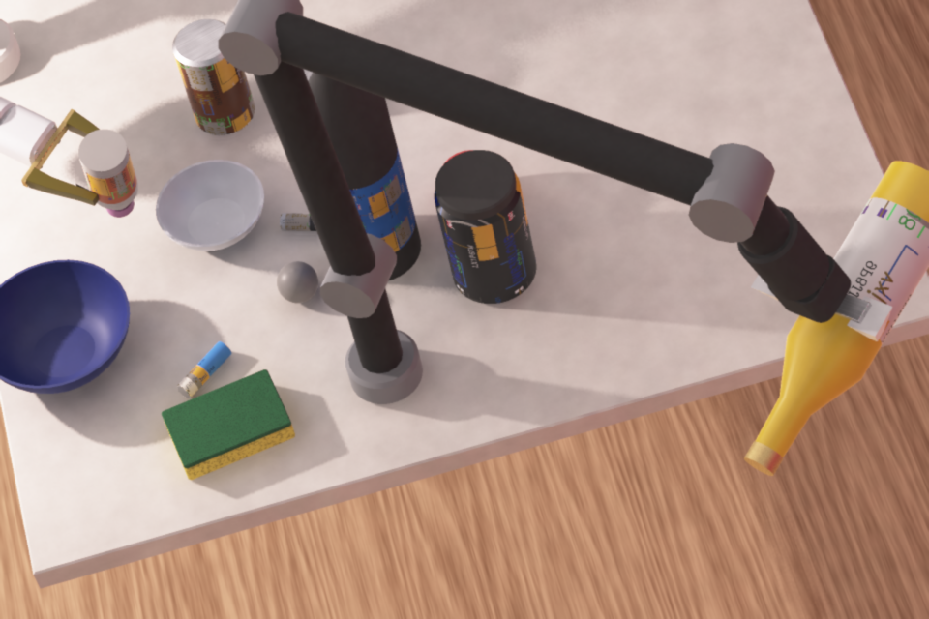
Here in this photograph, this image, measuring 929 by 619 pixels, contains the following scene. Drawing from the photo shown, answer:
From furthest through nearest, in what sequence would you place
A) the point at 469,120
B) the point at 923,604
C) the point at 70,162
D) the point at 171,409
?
the point at 923,604 > the point at 70,162 > the point at 171,409 > the point at 469,120

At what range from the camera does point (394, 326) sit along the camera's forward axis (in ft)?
9.970

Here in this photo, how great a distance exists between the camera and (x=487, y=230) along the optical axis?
3041 millimetres

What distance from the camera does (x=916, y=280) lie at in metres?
2.756

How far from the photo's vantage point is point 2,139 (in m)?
3.176

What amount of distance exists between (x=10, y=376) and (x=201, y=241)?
251 millimetres

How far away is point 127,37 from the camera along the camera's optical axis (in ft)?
11.266

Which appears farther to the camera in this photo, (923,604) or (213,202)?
(923,604)

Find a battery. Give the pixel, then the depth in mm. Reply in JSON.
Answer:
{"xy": [204, 369], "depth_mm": 3126}

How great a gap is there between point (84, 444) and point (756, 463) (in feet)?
2.441

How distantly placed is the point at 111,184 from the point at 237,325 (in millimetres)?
194

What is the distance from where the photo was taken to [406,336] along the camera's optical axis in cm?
309.3

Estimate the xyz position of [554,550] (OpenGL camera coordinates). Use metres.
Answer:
(0.116, -0.313, -4.024)

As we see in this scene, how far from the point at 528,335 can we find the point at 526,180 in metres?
0.199

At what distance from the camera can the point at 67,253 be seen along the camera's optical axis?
3262mm

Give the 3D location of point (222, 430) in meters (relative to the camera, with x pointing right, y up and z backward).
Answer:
(-0.239, -0.120, -3.065)

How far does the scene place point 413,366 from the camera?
307.2cm
